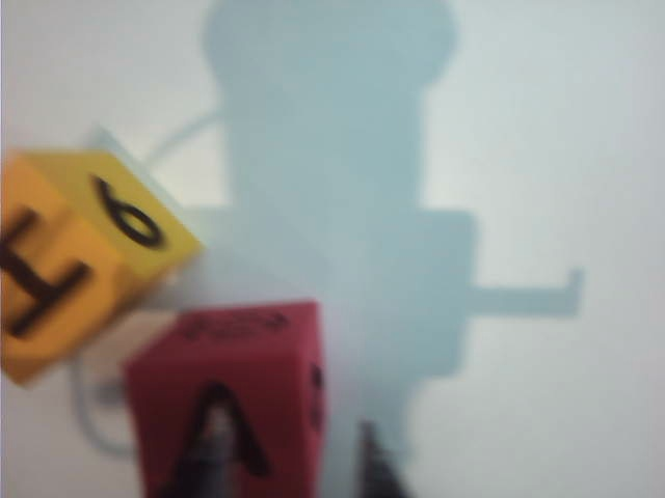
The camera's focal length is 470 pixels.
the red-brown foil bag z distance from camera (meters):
No red-brown foil bag in view.
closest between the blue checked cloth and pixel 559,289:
Not visible.
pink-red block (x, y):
230,385
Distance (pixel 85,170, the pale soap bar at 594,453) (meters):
Pale soap bar not visible.
